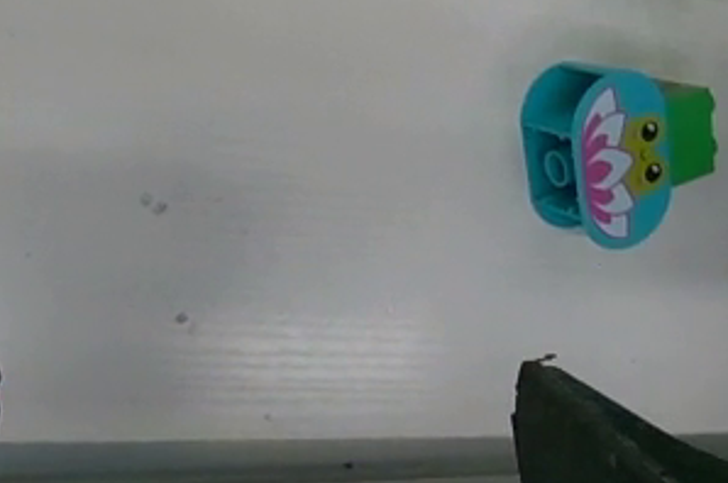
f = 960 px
### will need to grip the lego seen at (611, 135), how wide is it
(Unit: cm)
approximately 6 centimeters

